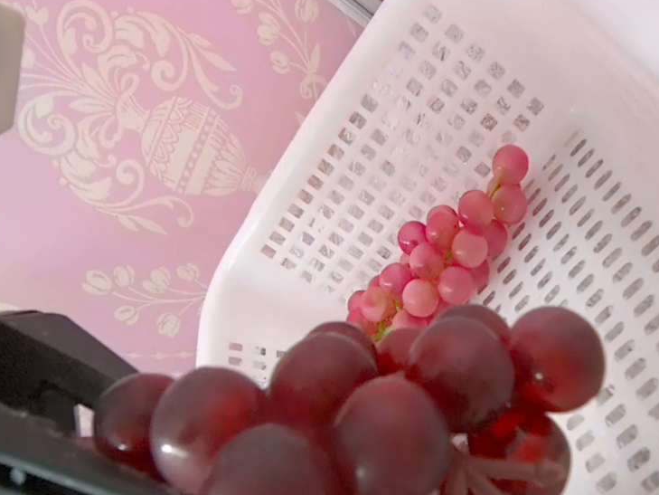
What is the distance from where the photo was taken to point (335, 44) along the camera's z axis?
638 mm

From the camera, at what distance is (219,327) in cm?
35.6

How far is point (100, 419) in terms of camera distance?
0.119 metres

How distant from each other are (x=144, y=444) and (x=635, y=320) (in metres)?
0.198

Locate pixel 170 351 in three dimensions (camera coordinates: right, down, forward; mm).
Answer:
(-159, 102, 641)

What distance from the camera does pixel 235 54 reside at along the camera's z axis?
60.8 centimetres

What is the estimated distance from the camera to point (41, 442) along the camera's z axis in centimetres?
11.3

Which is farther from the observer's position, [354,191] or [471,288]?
[354,191]

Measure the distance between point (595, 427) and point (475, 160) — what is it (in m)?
0.148

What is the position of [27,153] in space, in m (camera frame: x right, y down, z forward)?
(-0.254, -0.072, 0.564)

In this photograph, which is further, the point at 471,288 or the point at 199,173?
the point at 199,173

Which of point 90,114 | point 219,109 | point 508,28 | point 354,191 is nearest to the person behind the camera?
point 508,28

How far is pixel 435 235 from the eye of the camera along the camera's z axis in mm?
310

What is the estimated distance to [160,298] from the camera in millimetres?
626

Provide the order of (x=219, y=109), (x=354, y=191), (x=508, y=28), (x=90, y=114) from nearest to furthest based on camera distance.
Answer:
(x=508, y=28), (x=354, y=191), (x=90, y=114), (x=219, y=109)

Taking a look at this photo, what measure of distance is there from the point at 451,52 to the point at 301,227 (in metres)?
0.116

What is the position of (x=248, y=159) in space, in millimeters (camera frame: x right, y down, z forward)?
(-76, -79, 630)

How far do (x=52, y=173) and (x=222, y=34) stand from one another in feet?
0.629

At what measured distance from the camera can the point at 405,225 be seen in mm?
335

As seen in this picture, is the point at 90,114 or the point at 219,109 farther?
the point at 219,109

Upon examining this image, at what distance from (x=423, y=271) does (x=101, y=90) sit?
0.389 metres

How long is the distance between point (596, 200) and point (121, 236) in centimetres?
45.6

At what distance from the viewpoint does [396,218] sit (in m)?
0.334
